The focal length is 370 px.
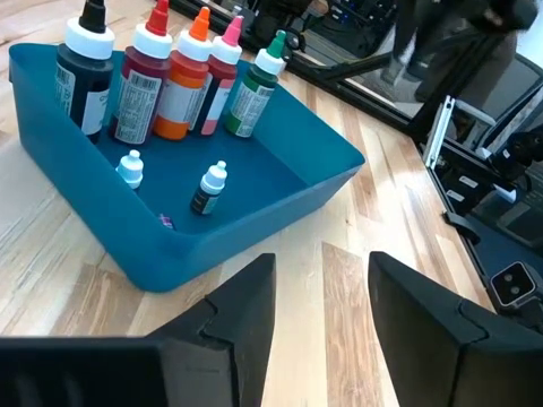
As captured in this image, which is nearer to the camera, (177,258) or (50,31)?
(177,258)

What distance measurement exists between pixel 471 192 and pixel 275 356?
76.9 cm

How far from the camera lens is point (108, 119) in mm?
334

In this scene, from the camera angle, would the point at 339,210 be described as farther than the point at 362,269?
Yes

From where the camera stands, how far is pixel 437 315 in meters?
0.064

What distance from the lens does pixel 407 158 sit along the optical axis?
2.163 ft

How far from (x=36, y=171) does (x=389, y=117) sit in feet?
2.180

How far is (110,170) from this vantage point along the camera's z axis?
0.672ft

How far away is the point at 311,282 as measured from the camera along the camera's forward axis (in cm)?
31.0

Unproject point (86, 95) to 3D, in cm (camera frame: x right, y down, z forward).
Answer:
(-12.7, -7.4, 25.8)

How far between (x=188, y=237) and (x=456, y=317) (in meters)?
0.154

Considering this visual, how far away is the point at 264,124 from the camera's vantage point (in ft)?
1.448

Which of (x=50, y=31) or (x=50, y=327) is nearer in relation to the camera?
(x=50, y=327)

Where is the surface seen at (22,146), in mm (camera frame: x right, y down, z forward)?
(-183, -42, 277)

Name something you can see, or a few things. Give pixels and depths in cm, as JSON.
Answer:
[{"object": "tray", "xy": [266, 147], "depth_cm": 44.4}]

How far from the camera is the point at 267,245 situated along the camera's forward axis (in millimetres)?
318

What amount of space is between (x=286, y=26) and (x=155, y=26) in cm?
45.0

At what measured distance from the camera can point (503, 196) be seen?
0.908 metres
